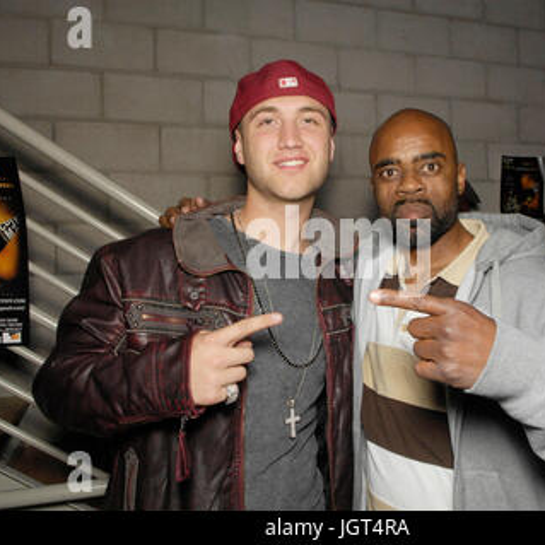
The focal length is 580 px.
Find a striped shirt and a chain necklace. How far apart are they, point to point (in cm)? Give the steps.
Striped shirt: at (409, 404), depth ≈ 102.2 cm
Chain necklace: at (274, 340), depth ≈ 105.1 cm
Gap across the image ≈ 26.4 cm
Depth gap = 105.1 − 102.2 = 2.9 cm
Total distance = √(gap across the image² + depth gap²) = √(26.4² + 2.9²) = 26.6 cm
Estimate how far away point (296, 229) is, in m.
1.158
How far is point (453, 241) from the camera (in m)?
1.140
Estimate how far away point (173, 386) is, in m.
0.849
